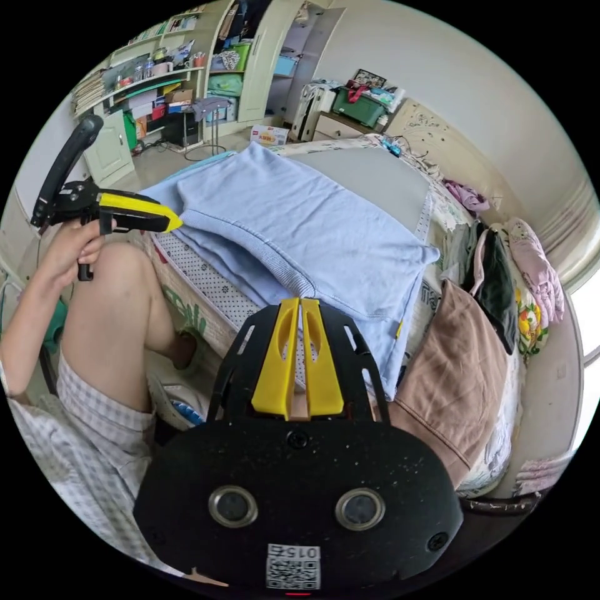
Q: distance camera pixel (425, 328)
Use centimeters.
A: Pixel (425, 328) sits about 35.3 cm away.
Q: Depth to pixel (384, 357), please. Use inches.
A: 10.9 in or so.
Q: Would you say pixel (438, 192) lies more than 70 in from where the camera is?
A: no
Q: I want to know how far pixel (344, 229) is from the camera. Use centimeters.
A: About 35.5 cm from the camera.
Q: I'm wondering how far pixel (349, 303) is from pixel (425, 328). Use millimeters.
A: approx 238 mm
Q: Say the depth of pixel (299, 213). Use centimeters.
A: Maybe 33.2 cm.
